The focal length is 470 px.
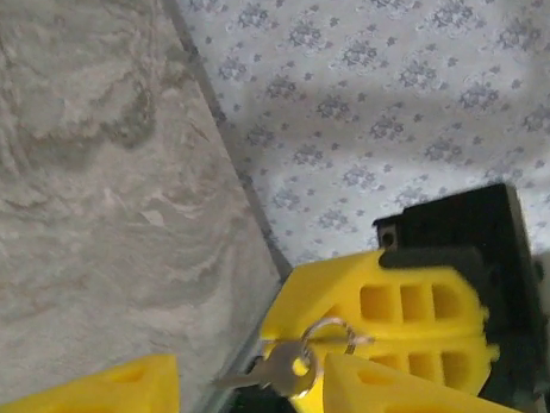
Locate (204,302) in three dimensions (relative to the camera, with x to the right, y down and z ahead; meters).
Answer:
(-0.089, 0.120, 0.579)

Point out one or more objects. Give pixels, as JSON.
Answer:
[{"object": "key", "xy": [268, 373]}]

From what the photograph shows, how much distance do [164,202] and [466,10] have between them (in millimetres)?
450

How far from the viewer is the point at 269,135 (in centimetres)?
74.5

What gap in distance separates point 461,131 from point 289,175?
0.26 m

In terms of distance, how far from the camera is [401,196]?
2.338 ft

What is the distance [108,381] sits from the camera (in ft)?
0.25

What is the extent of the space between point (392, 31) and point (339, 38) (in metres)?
0.07

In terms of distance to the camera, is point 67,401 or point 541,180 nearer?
point 67,401

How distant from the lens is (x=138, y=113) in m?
0.55

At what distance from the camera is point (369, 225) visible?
29.22 inches

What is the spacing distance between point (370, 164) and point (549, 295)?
0.53 meters

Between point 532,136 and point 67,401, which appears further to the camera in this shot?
point 532,136

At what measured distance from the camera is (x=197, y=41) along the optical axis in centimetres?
73.0

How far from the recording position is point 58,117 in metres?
0.44

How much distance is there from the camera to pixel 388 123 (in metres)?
0.68

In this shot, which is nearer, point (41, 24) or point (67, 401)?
point (67, 401)

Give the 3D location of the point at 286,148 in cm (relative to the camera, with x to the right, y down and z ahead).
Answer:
(1.7, -9.2, 74.4)
